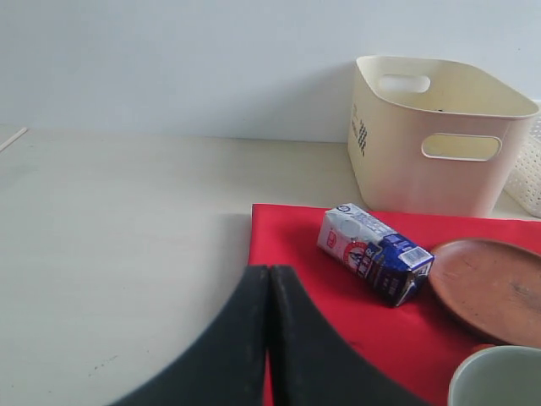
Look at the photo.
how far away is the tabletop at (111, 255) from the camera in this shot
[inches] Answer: 17.2 in.
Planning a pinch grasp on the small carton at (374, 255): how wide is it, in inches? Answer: 2.1 in.
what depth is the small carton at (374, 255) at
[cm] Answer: 37.2 cm.
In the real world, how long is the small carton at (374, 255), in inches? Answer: 4.2 in.
